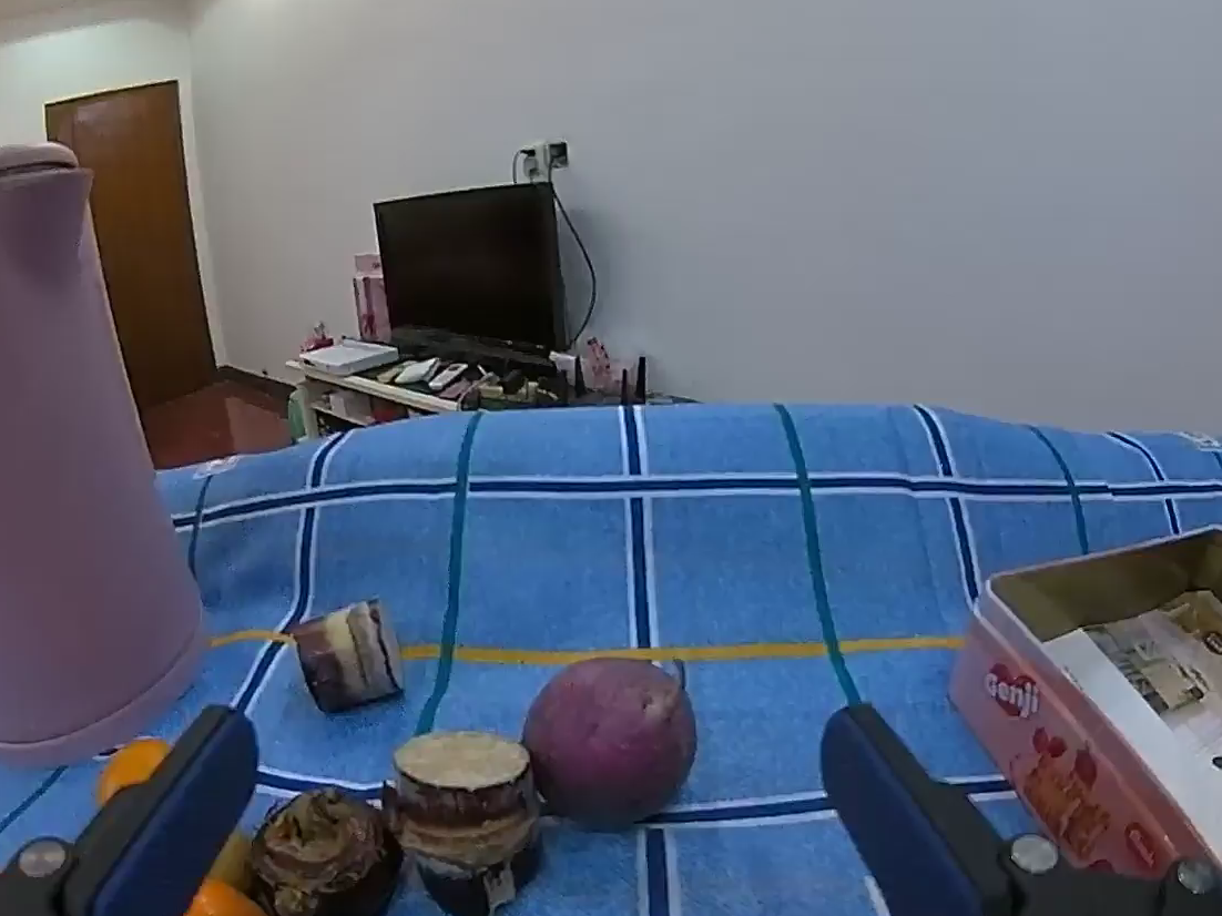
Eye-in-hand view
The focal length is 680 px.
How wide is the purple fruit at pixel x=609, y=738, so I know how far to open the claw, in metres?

0.046

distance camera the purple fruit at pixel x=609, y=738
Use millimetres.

171

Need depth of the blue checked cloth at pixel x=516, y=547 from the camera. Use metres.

0.294

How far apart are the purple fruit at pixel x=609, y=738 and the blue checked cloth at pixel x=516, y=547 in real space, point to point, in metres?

0.134

